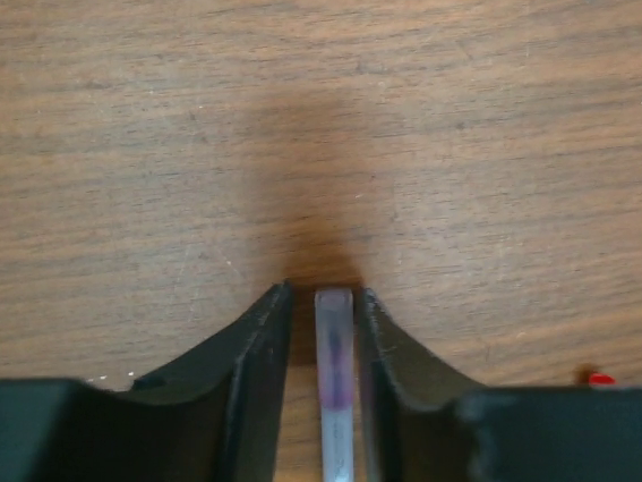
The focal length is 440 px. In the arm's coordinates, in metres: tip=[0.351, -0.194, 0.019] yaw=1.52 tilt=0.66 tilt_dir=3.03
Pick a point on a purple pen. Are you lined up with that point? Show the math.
Purple pen: pixel (334, 397)
Spot straight below the gripper: (322, 297)
Error right in the picture ≈ 0.004 m
Error up in the picture ≈ -0.033 m
Picture right, in the arm's axes = (cos(yaw), sin(yaw)) = (cos(1.52), sin(1.52)) = (0.051, 0.999)
Picture up, in the arm's axes = (-sin(yaw), cos(yaw)) = (-0.999, 0.051)
Move = error right × picture right + error up × picture up = 0.004 × (0.051, 0.999) + (-0.033) × (-0.999, 0.051) = (0.033, 0.002) m
Target = tip + move = (0.351, -0.194) + (0.033, 0.002) = (0.384, -0.192) m
Length of the move = √(0.033² + 0.002²) = 0.033 m
Lined up (within 0.02 m)? 0.033 ≥ 0.02, so no
